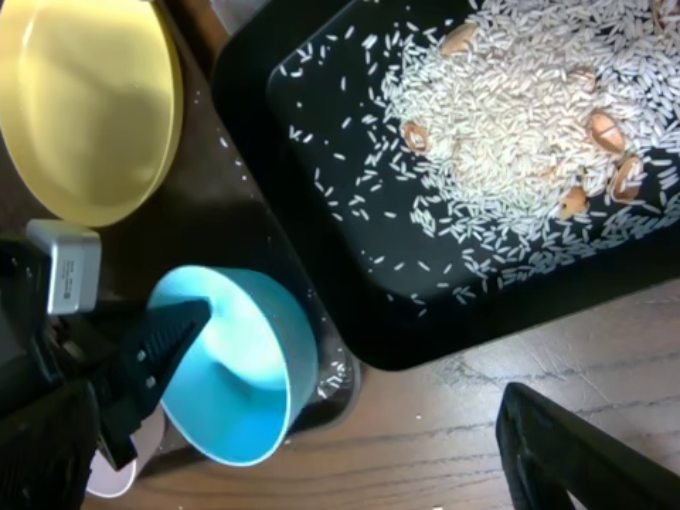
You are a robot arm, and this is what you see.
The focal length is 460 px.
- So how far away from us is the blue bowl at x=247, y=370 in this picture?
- 31.7cm
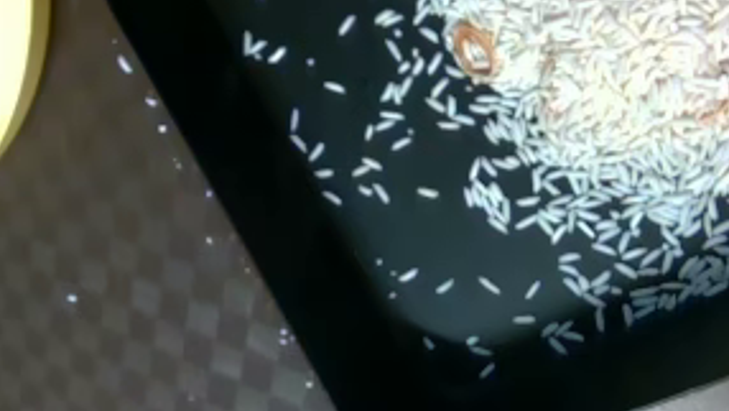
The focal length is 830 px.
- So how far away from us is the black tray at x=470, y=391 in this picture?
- 25.5cm
